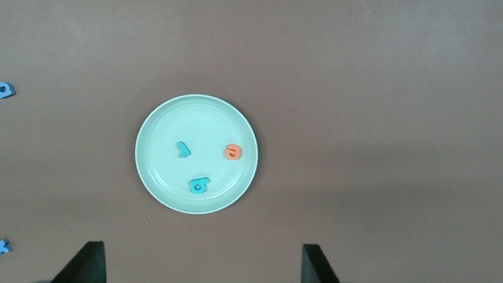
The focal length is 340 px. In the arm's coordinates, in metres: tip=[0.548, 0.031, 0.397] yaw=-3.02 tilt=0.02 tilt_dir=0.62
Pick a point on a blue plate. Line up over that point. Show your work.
Blue plate: pixel (196, 143)
Where the gripper would land: (224, 135)
Error right in the picture ≈ -0.046 m
Error up in the picture ≈ -0.013 m
Picture right, in the arm's axes = (cos(yaw), sin(yaw)) = (cos(-3.02), sin(-3.02)) = (-0.993, -0.121)
Picture up, in the arm's axes = (-sin(yaw), cos(yaw)) = (0.121, -0.993)
Move = error right × picture right + error up × picture up = -0.046 × (-0.993, -0.121) + (-0.013) × (0.121, -0.993) = (0.044, 0.018) m
Goal = tip + move = (0.548, 0.031) + (0.044, 0.018) = (0.592, 0.049) m
Distance to move = √(0.044² + 0.018²) = 0.048 m
Lined up already (within 0.02 m)? 0.048 ≥ 0.02, so no
